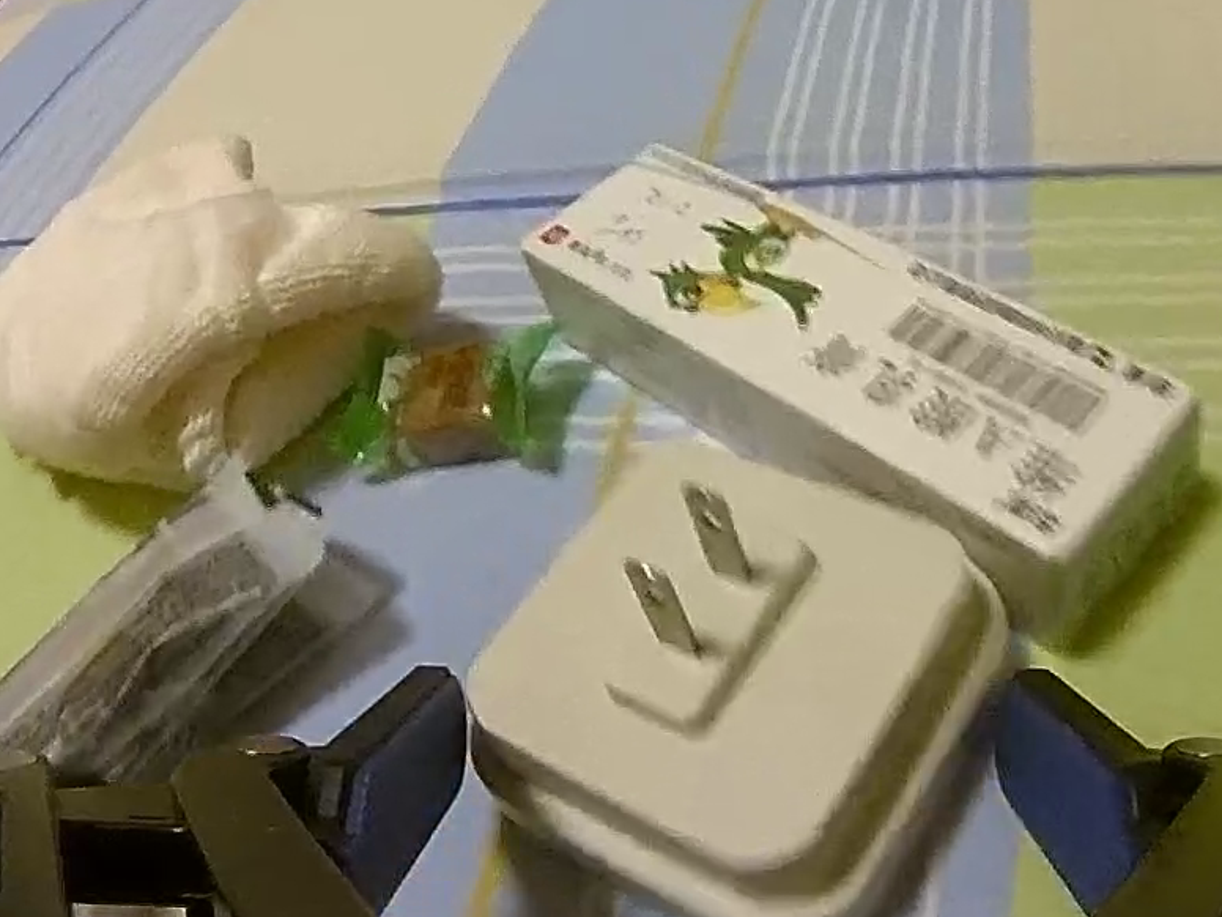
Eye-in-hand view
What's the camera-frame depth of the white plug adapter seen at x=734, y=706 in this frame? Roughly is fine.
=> Somewhere near 14 centimetres.
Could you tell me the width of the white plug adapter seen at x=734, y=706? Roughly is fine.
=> Probably around 6 centimetres.
